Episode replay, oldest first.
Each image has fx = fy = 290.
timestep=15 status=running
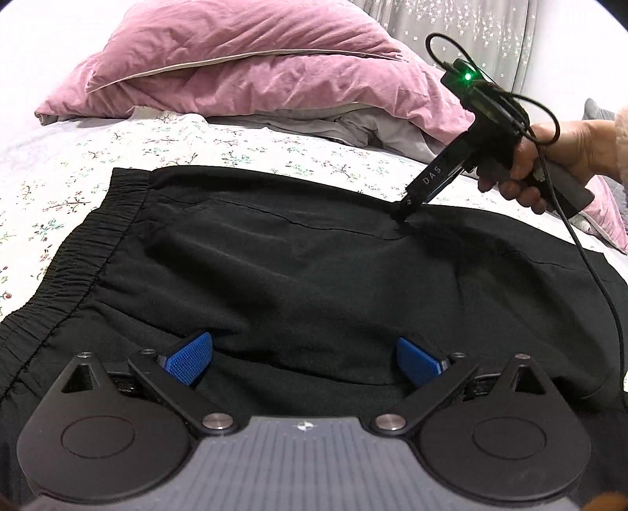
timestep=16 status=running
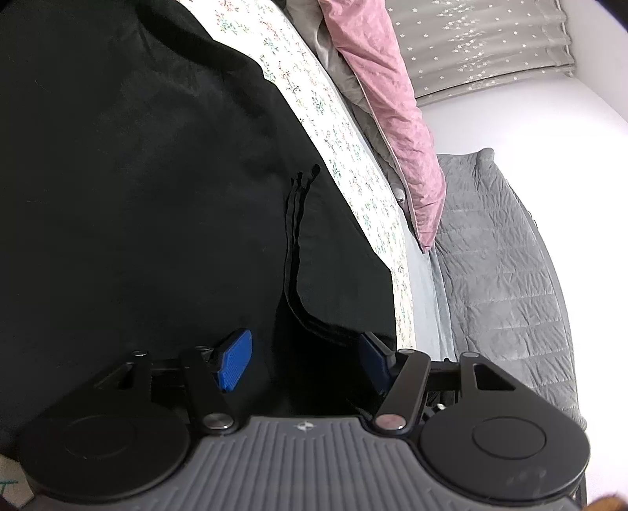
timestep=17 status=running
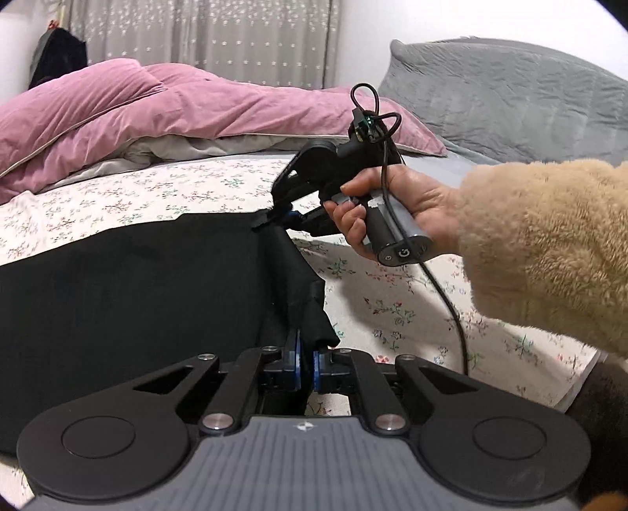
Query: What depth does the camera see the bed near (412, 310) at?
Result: 27.5 cm
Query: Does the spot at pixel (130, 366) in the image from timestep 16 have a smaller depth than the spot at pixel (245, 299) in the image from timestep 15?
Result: yes
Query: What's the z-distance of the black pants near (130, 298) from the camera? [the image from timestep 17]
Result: 23.4 cm
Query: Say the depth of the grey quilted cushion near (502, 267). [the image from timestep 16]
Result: 111.2 cm
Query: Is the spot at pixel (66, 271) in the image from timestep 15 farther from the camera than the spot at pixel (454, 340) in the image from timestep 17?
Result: no
